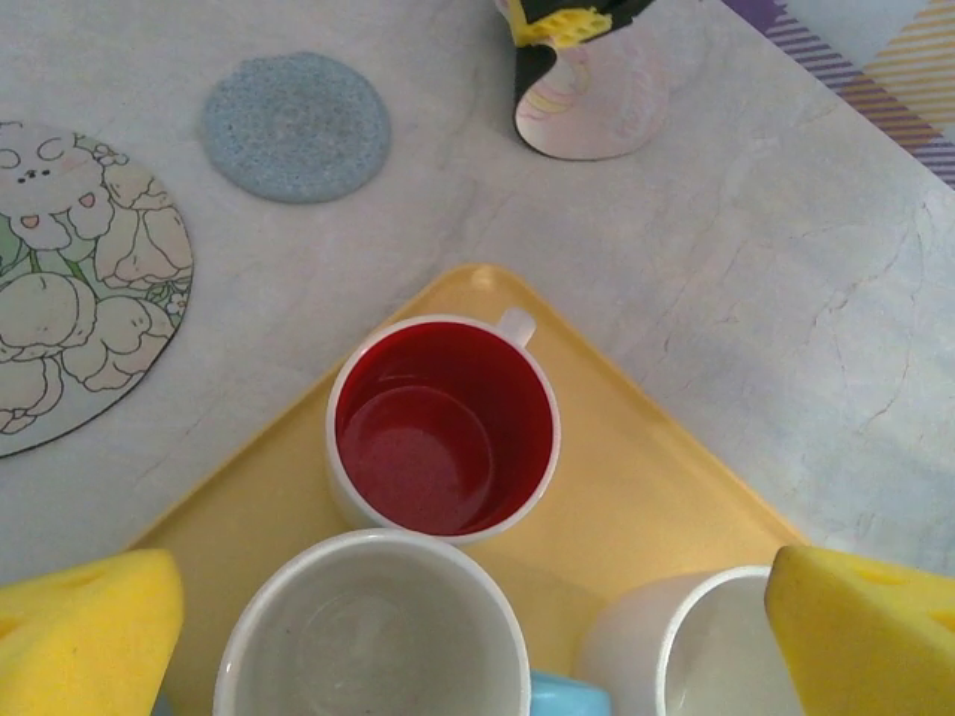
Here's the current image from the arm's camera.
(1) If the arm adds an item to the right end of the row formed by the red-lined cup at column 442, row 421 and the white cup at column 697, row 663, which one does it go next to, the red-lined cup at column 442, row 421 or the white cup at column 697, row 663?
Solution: the white cup
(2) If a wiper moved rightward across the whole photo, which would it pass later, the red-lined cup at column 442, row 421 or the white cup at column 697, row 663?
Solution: the white cup
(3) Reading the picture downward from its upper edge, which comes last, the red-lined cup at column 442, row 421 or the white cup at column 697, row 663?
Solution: the white cup
